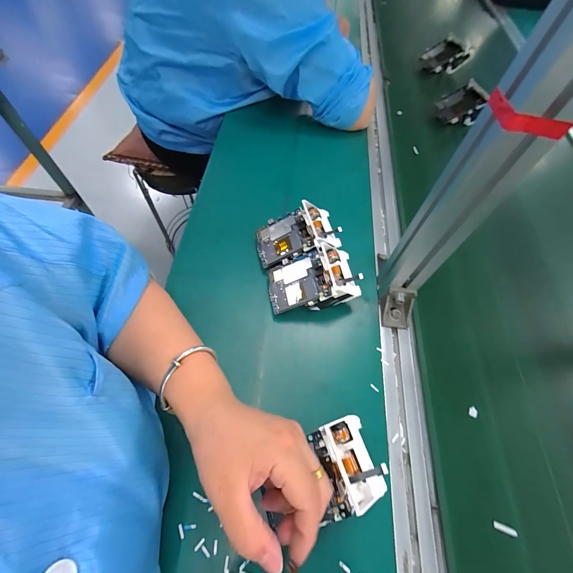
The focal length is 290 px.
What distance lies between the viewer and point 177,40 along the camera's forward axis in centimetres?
53.9

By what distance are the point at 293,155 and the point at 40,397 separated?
0.547 meters

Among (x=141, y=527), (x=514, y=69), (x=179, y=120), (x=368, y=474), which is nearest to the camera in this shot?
(x=514, y=69)

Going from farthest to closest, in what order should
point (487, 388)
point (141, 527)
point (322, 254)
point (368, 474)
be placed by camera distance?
point (487, 388), point (322, 254), point (368, 474), point (141, 527)

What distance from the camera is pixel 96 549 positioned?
17.7 cm

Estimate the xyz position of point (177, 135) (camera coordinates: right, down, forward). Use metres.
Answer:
(-0.266, -0.368, 0.699)

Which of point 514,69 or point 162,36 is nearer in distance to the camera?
point 514,69

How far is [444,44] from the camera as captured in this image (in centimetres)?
67.4

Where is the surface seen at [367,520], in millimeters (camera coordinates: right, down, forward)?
(82, 237, 290)

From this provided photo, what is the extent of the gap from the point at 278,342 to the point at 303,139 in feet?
1.336

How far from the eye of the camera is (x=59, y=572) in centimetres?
16.0

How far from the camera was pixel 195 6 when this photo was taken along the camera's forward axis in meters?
0.498

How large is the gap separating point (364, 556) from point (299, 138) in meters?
0.627

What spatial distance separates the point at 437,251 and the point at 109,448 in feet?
1.091

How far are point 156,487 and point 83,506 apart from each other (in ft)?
0.192

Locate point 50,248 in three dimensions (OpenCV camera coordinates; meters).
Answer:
(-0.175, -0.028, 0.212)

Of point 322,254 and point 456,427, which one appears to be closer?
point 322,254

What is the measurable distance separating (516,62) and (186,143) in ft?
2.297

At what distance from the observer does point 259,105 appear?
61.2cm

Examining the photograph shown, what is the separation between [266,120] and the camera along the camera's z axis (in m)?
0.600

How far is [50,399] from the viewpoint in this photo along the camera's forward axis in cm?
16.6

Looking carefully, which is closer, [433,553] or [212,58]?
[433,553]

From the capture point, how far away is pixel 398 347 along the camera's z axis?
38.7 centimetres
